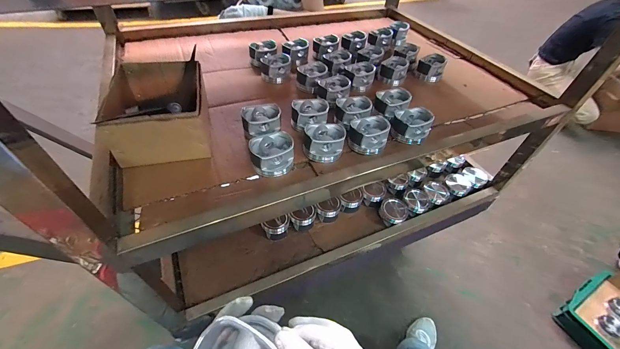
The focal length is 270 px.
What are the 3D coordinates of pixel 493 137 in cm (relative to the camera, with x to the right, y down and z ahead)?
(37.7, -7.7, 55.9)

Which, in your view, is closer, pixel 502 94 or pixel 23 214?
pixel 23 214

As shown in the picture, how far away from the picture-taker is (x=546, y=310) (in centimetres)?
110.7

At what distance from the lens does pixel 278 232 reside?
72.0 cm

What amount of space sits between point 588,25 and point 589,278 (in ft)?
4.896

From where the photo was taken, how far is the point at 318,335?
9.43 inches

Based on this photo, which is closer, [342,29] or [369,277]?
[342,29]

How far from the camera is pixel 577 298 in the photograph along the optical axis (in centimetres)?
106.2

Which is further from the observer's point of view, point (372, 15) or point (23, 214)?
point (372, 15)

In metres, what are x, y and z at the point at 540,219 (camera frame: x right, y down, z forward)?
(1.139, 0.223, 1.337)

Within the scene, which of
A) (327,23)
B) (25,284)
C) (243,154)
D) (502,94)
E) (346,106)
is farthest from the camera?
(25,284)

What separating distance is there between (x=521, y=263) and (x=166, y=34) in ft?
5.490

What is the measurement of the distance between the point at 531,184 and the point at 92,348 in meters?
2.039

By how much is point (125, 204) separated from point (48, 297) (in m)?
1.022

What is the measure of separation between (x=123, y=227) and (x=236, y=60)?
56.3 centimetres

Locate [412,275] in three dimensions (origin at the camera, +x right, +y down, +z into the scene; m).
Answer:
(0.475, 0.469, 1.258)

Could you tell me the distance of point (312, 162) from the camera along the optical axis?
1.657 feet

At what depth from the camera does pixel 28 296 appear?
40.81 inches

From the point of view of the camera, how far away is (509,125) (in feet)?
1.815

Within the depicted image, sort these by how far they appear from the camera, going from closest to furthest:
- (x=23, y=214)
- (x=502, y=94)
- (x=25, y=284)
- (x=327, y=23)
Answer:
1. (x=23, y=214)
2. (x=502, y=94)
3. (x=327, y=23)
4. (x=25, y=284)

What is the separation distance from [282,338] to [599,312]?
55.63 inches

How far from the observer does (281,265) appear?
0.677 metres

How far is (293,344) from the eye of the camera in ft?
0.738
